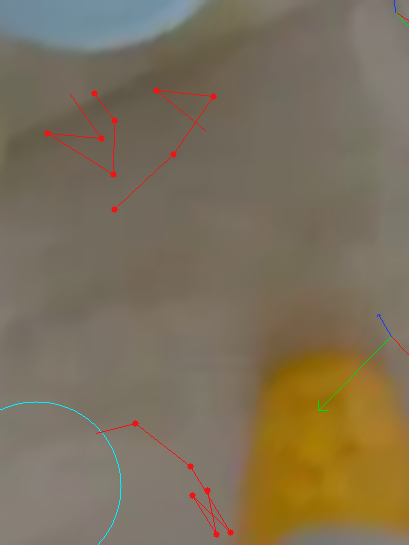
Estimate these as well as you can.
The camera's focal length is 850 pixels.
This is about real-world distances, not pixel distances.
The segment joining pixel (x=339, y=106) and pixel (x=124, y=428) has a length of 56 mm.
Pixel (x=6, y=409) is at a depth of 130 mm.
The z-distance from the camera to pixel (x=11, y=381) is 130 mm.
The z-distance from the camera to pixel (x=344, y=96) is 118 mm.
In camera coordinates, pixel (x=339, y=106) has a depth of 118 mm.
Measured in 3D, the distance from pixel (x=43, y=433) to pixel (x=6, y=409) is 6 mm.
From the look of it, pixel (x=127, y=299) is 126 mm from the camera.
